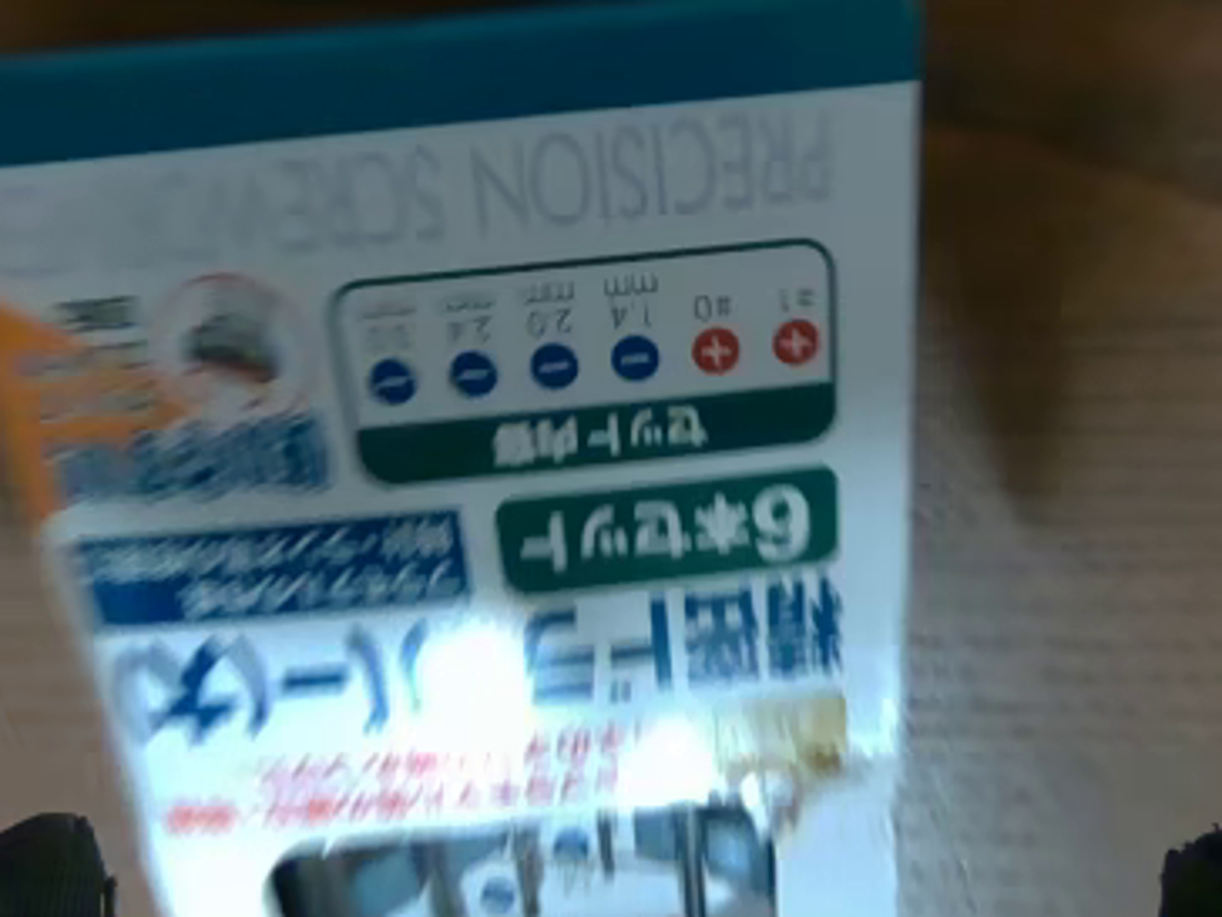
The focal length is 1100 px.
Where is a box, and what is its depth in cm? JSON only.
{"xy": [434, 293], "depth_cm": 8.3}
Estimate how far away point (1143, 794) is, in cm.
13.4
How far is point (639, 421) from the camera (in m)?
0.088
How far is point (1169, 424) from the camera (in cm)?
11.4
